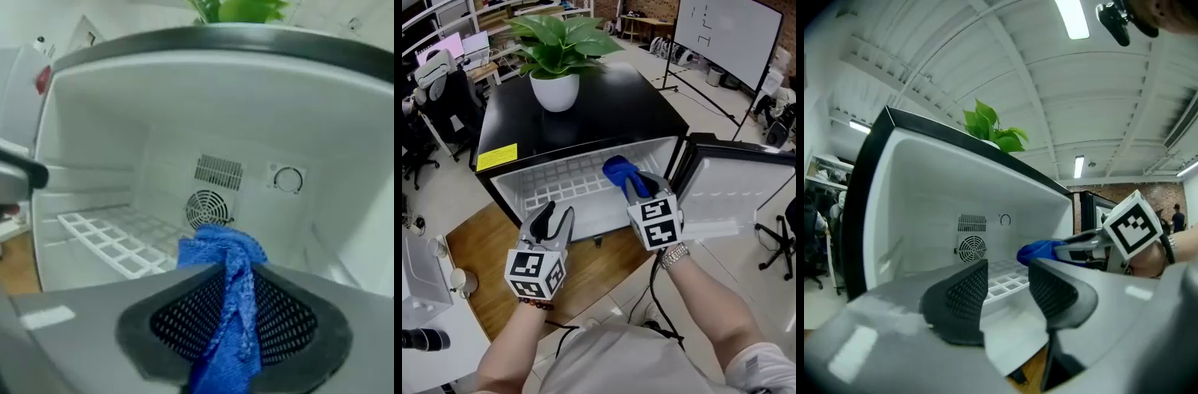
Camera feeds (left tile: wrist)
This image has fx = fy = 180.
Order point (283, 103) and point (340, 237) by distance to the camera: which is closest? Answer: point (283, 103)
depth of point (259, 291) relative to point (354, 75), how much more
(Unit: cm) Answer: 4.2 cm
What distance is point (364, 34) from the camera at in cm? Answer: 86.3 cm
